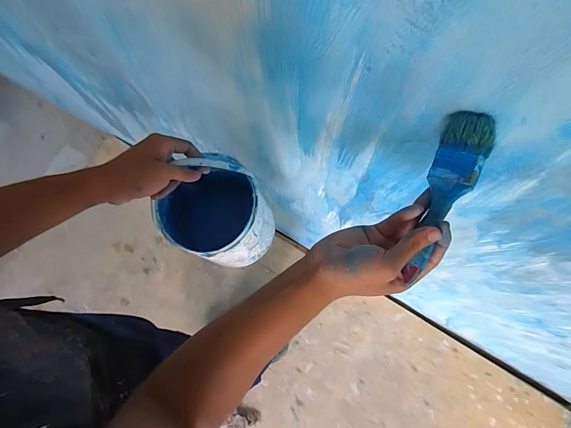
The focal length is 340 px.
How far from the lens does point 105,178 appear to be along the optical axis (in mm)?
417

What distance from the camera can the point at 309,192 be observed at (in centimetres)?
78.5

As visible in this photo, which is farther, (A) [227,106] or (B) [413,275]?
(A) [227,106]

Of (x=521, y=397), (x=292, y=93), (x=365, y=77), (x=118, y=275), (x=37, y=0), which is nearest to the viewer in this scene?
(x=365, y=77)

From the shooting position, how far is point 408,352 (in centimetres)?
120.9

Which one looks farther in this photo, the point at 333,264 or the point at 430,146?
the point at 430,146

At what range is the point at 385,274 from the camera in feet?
1.031

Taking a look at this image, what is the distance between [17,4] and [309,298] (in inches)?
36.92

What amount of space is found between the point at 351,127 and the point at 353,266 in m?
0.232

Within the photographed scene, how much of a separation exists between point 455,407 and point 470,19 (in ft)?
4.338

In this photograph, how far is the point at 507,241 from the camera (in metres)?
0.501

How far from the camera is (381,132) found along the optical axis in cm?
44.4

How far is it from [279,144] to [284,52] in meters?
0.243

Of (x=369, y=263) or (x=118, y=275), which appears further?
(x=118, y=275)

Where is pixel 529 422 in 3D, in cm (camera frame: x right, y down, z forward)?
(85.9, 73.3, 110.2)

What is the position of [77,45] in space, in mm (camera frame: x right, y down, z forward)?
(-471, -381, 810)

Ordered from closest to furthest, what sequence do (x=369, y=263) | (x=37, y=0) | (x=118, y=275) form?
(x=369, y=263) → (x=37, y=0) → (x=118, y=275)

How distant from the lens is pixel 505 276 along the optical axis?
608 millimetres

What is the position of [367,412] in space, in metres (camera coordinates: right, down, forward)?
(0.301, 0.726, 1.169)

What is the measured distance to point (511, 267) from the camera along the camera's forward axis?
56.9 cm

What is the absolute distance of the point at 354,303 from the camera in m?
1.233

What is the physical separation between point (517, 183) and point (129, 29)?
0.629 meters

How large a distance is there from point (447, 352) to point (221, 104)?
1.172m
